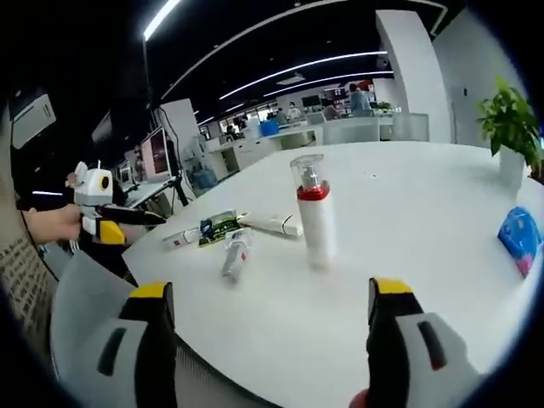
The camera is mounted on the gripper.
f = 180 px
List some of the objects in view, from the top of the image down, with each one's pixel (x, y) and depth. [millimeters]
1. computer monitor: [332, 93]; 4085 mm
2. computer monitor: [314, 100]; 4815 mm
3. gray office chair: [316, 118]; 3203 mm
4. blue box: [269, 127]; 2908 mm
5. gray office chair: [365, 129]; 994 mm
6. computer monitor: [154, 152]; 702 mm
7. white red spray bottle: [314, 198]; 209 mm
8. white tube: [185, 237]; 424 mm
9. white tube: [238, 242]; 335 mm

